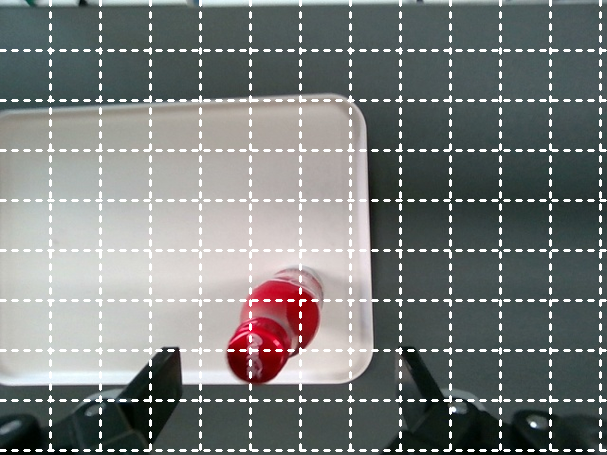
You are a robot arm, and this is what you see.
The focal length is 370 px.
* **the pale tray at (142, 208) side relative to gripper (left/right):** Left.
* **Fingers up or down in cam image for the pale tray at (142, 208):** Up.
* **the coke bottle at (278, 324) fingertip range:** 1.7 inches.
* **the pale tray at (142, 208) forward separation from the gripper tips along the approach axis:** 8.2 inches.
